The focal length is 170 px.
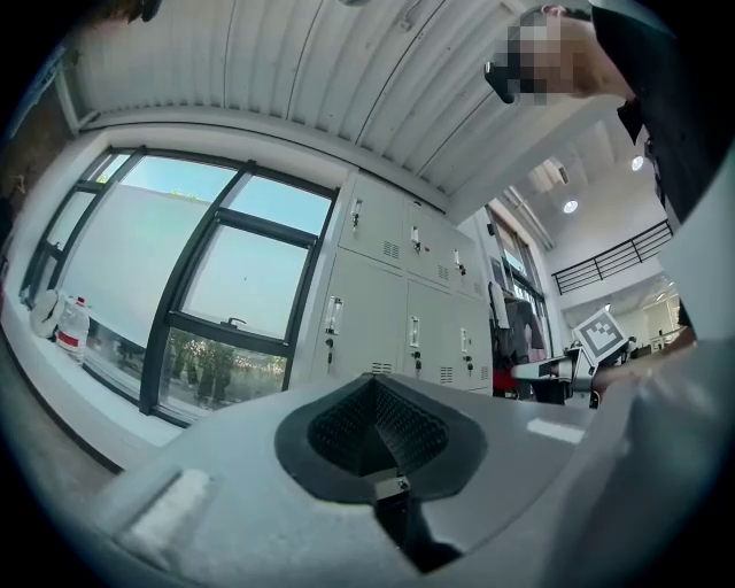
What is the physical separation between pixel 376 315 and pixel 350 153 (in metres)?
1.589

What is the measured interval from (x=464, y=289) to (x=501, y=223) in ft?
16.554

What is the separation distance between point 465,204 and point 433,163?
0.564 metres

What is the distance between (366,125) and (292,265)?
4.693 ft

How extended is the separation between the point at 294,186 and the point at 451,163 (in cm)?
162.7

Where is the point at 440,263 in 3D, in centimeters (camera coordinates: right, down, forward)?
(32.6, -11.4, 78.5)

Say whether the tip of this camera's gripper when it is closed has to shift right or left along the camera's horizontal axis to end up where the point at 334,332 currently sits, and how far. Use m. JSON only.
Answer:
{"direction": "left", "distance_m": 0.109}

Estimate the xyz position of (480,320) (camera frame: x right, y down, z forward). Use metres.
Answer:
(0.559, 0.171, 0.799)

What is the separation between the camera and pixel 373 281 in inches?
22.83

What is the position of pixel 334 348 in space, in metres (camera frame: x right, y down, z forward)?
(-0.099, 0.165, 0.450)

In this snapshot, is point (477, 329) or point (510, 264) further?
point (510, 264)

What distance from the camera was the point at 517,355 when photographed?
1.157 metres

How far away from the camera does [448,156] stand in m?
1.432

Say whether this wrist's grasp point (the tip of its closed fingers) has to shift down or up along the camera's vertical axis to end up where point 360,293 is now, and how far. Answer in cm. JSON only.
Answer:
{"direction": "up", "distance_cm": 3.5}

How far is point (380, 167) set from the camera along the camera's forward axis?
1.503 meters

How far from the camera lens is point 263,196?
133.7cm

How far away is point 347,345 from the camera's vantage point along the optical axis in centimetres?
47.0

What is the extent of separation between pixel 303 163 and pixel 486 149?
1775 millimetres

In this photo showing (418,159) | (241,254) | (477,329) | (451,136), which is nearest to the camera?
(477,329)

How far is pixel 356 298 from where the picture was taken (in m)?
0.531

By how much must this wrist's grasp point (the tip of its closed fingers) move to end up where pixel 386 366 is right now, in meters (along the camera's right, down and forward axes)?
(0.038, 0.188, 0.389)

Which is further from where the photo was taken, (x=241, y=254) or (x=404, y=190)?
(x=404, y=190)

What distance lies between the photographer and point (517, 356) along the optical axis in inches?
45.43

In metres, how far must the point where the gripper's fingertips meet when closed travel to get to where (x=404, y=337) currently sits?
0.478

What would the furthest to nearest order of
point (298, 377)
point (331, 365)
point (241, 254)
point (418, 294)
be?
point (241, 254), point (418, 294), point (331, 365), point (298, 377)

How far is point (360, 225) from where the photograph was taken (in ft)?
2.088

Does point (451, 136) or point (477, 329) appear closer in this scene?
point (477, 329)
